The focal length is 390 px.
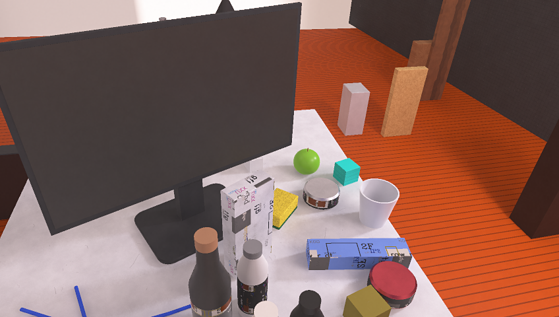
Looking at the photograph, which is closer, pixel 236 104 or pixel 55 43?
pixel 55 43

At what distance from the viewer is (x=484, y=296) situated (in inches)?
70.75

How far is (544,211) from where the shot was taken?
6.627 ft

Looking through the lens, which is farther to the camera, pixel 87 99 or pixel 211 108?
pixel 211 108

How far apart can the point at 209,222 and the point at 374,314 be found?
1.266 feet

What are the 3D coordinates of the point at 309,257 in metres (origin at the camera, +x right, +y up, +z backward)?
(0.057, -0.189, -0.745)

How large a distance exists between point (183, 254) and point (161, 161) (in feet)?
0.619

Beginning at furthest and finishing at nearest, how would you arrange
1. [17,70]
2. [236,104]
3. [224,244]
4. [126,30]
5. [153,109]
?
[236,104], [224,244], [153,109], [126,30], [17,70]

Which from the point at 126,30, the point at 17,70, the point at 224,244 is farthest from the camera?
the point at 224,244

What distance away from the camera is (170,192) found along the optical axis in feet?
3.053

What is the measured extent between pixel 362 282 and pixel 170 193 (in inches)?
18.95

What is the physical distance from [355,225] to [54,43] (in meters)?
0.655

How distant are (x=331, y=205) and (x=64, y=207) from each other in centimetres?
53.7

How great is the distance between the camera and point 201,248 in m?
0.498

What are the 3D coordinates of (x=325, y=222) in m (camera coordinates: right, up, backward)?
(0.102, -0.142, -0.870)

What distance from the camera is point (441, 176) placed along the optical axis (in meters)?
2.570

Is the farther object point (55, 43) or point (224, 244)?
point (224, 244)

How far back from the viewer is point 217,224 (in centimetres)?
83.5

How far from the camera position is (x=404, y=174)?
2.571 metres

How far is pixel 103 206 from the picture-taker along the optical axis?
0.692 m

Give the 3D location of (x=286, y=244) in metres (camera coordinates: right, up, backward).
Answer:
(0.014, -0.177, -0.811)

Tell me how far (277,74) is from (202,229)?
0.396 meters

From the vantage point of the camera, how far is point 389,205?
81.1 cm
